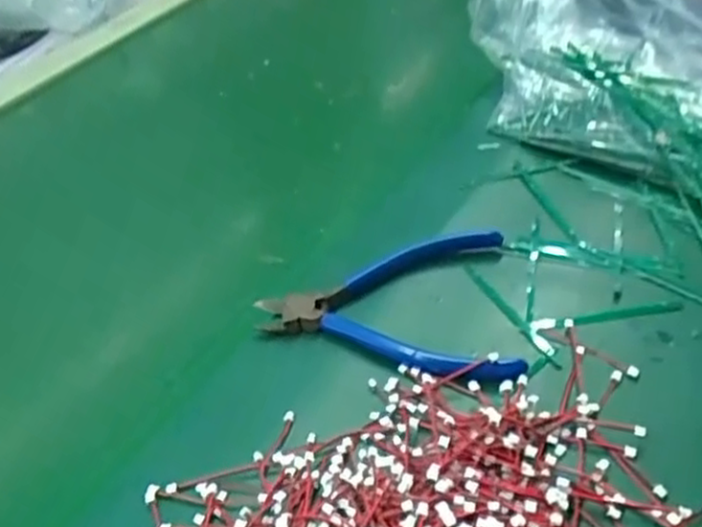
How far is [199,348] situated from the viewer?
44.01 inches

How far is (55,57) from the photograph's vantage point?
80.9cm

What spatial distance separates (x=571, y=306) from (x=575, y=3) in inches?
9.78

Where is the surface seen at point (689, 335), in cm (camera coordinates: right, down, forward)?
(17.3, 3.7, 38.2)

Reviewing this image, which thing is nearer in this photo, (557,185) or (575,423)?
(575,423)

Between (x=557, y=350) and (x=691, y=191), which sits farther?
(x=691, y=191)

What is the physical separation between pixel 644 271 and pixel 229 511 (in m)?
0.258

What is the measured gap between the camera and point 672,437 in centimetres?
33.9

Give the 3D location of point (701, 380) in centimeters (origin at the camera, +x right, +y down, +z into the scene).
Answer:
(17.0, 5.7, 36.2)

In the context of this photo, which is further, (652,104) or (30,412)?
(30,412)

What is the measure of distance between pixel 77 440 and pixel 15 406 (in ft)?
0.328

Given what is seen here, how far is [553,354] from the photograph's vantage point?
381mm

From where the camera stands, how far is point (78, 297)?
1.035 meters

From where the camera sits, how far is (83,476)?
109.5 cm

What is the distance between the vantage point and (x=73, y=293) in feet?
3.387

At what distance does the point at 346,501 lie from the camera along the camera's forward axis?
0.322 metres

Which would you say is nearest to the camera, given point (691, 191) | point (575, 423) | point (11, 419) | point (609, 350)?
point (575, 423)

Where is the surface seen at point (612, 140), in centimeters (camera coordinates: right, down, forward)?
(17.0, -8.0, 48.6)

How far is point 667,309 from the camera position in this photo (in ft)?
1.305

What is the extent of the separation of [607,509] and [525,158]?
27.0cm

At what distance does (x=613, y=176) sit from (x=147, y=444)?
0.852 metres

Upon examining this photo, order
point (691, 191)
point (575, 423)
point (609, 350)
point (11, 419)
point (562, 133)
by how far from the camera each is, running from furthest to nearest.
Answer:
1. point (11, 419)
2. point (562, 133)
3. point (691, 191)
4. point (609, 350)
5. point (575, 423)

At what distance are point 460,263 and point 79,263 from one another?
72.8 cm
